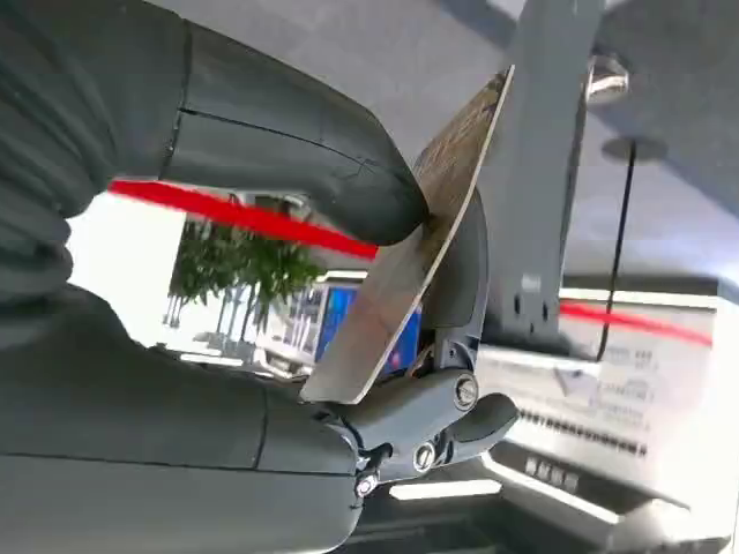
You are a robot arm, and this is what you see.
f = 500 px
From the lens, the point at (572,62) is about 133.6 centimeters away.
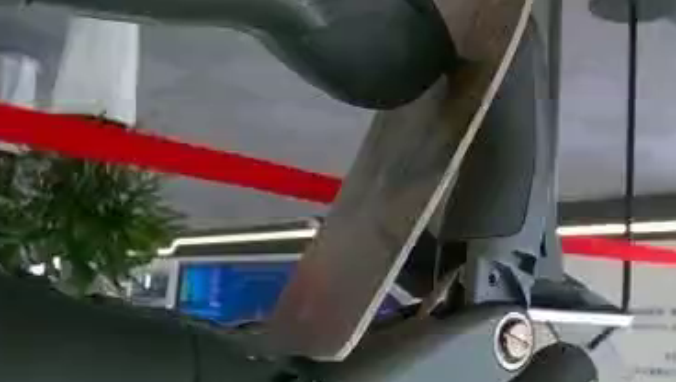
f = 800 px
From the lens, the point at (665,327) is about 535.7 centimeters away.
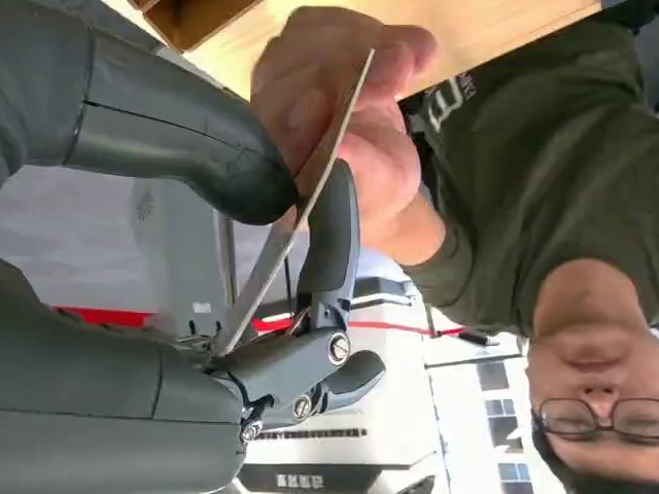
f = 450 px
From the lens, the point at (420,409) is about 557.0 centimeters away.
